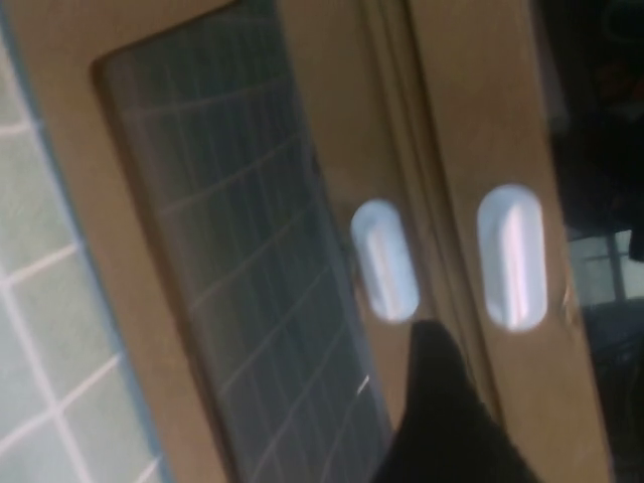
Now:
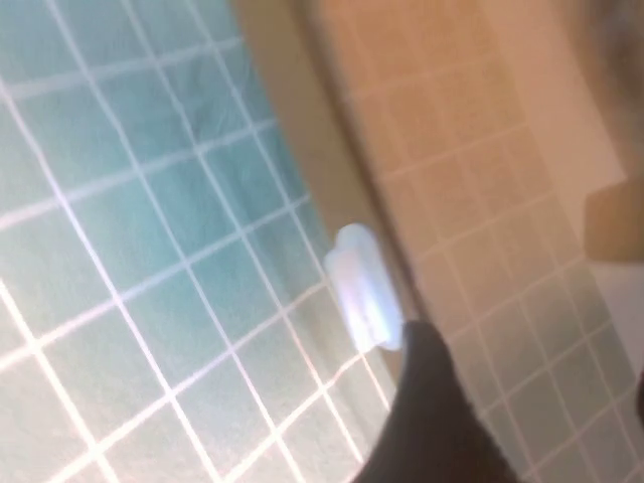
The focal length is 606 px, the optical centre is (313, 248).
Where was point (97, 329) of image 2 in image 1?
out of view
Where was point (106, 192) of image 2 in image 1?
out of view
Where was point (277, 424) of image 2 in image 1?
out of view
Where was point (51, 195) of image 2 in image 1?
out of view
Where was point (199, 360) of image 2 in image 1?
out of view
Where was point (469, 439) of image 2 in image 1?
on the gripper
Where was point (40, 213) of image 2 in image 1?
out of view
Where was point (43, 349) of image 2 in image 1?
out of view
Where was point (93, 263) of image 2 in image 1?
out of view
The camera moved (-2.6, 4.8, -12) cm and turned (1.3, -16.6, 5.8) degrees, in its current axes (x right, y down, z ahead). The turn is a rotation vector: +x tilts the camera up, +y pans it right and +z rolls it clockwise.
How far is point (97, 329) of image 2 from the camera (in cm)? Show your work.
In image 1: out of view, so can't triangulate
Estimated depth ≈ 25.9 cm
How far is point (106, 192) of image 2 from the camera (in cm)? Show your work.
In image 1: out of view, so can't triangulate
Estimated depth ≈ 27.7 cm
